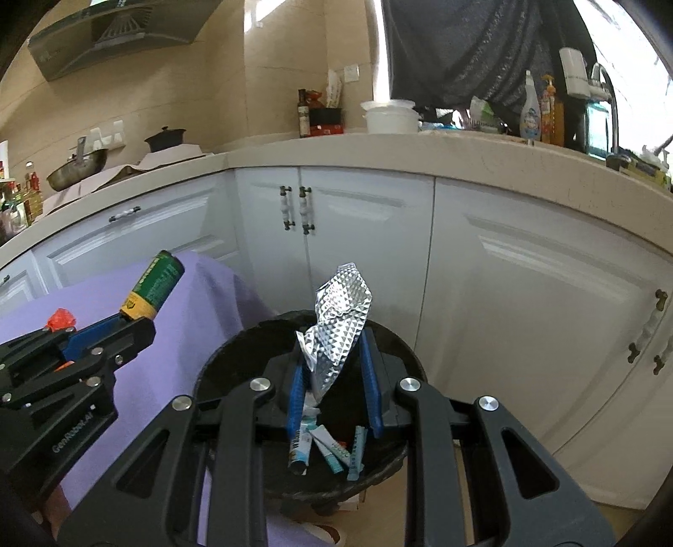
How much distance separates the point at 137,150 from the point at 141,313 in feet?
4.360

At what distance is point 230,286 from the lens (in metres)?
0.484

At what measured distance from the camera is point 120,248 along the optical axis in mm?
619

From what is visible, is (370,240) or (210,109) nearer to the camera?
(370,240)

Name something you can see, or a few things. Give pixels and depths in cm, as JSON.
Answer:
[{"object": "bin", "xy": [236, 349], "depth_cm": 33.3}]

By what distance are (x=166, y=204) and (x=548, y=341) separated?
1.027m

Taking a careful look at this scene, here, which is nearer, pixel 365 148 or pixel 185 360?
pixel 185 360

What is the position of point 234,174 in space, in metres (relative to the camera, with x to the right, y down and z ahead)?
(-0.363, -0.347, 0.833)

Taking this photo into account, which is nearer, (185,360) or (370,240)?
(185,360)

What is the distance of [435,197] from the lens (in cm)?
36.8

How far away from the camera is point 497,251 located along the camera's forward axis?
322 millimetres

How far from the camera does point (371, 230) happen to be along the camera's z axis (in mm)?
494

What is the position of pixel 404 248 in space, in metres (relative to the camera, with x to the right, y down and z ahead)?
(0.121, -0.041, 0.453)

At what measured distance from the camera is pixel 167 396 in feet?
0.544

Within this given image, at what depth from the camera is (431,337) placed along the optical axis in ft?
1.557

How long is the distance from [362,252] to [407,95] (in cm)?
79.2

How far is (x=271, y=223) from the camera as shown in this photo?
2.463 ft

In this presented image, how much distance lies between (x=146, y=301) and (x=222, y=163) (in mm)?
811
